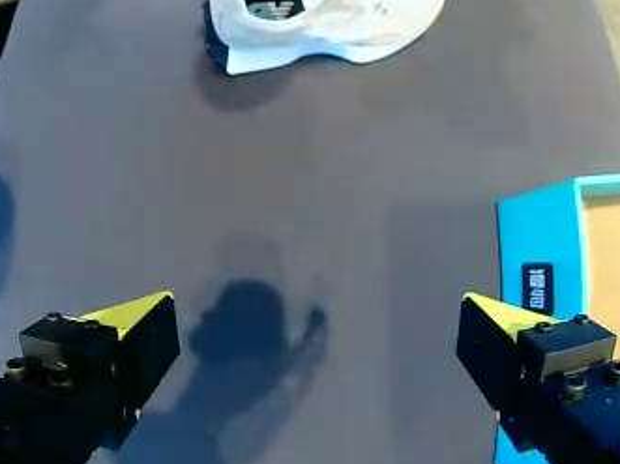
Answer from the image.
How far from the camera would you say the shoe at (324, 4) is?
Around 328 mm.

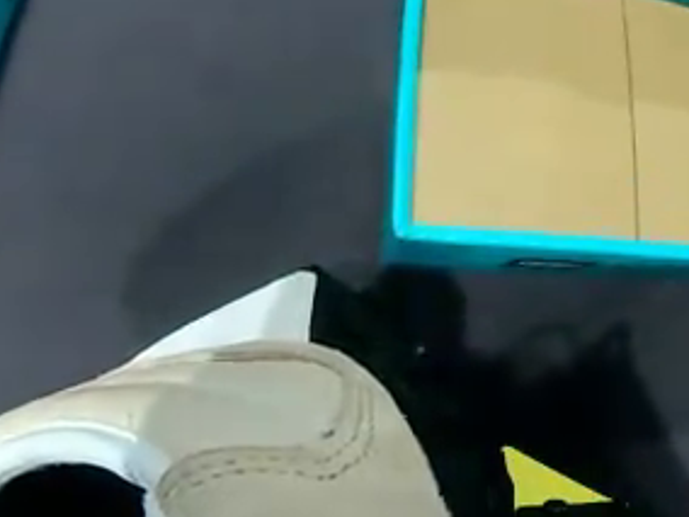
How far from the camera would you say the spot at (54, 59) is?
Around 406 mm.

